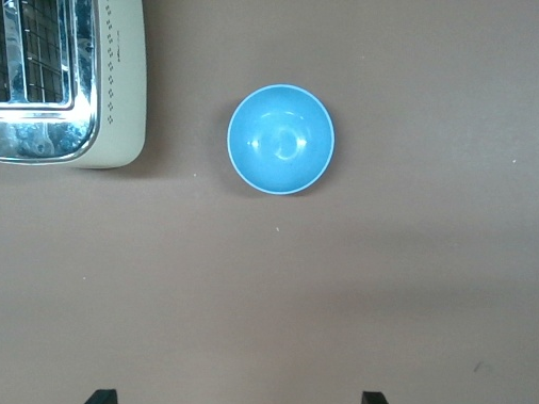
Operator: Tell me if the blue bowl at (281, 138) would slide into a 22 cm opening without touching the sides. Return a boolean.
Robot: true
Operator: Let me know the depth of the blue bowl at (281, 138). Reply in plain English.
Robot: The camera is 56.0 cm from the blue bowl at (281, 138).
